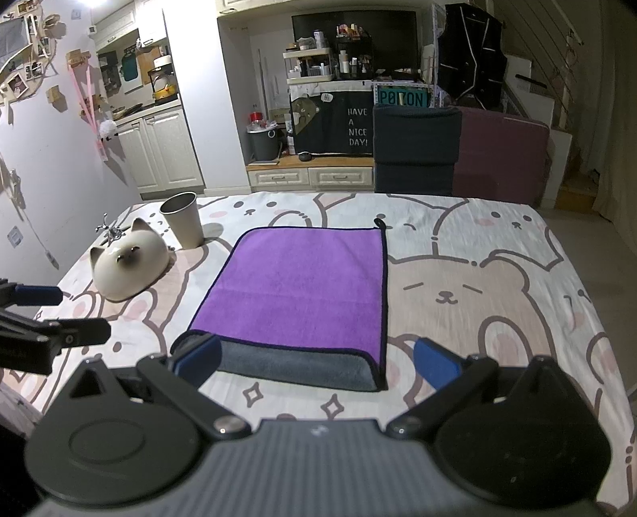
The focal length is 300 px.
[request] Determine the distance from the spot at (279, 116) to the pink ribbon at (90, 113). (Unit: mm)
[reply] about 1760 millimetres
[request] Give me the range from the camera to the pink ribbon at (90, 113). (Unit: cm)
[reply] about 82.6 centimetres
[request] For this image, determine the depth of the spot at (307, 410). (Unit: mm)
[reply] about 323 millimetres
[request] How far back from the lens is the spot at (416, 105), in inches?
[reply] about 69.4 inches
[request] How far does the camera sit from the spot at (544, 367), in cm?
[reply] about 6.5 centimetres
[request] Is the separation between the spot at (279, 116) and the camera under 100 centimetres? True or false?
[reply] false
